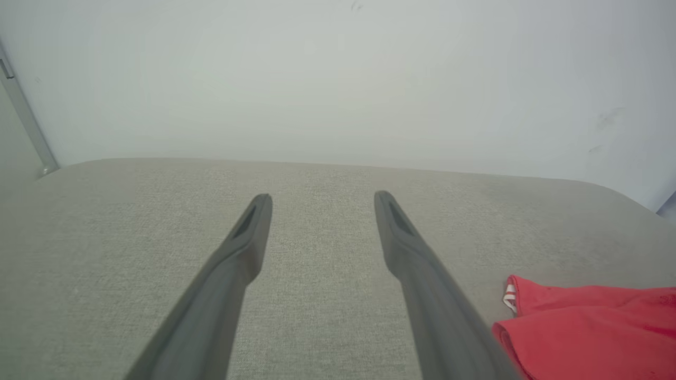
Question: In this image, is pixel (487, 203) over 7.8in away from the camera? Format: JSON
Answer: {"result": true}

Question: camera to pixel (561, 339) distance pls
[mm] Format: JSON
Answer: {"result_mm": 207}

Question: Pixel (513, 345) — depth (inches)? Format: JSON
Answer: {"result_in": 8}

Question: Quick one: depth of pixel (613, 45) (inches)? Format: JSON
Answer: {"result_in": 22}

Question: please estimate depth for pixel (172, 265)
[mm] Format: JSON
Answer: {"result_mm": 242}

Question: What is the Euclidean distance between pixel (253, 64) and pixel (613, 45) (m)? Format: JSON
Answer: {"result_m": 0.82}

